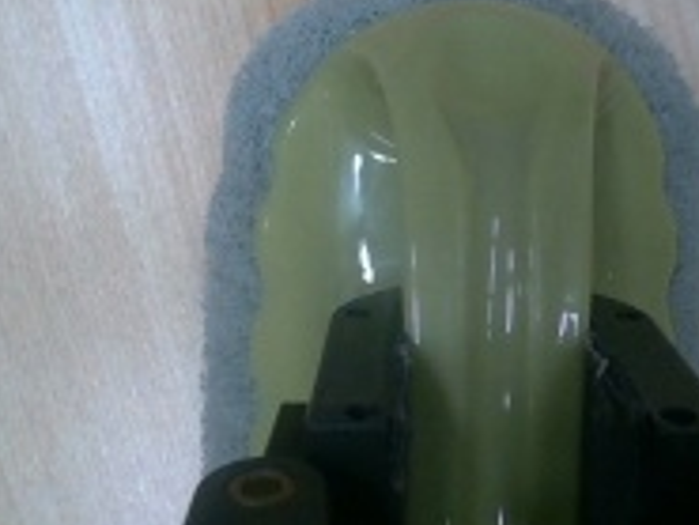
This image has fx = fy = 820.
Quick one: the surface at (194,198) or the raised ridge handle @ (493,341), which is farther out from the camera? surface at (194,198)
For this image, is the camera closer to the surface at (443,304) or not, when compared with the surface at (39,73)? yes
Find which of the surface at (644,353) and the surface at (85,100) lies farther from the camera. surface at (85,100)
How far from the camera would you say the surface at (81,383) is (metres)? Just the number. 0.149
